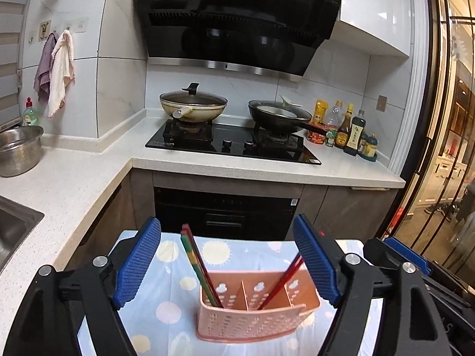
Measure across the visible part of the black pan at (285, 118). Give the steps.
Actual size ≈ 15.4 cm
Edge pixels: (287, 134), (288, 101)
Size in pixels = √((288 − 287)² + (134 − 101)²) = 33 px
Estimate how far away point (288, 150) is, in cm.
96.6
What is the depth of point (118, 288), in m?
0.065
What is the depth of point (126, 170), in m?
0.680
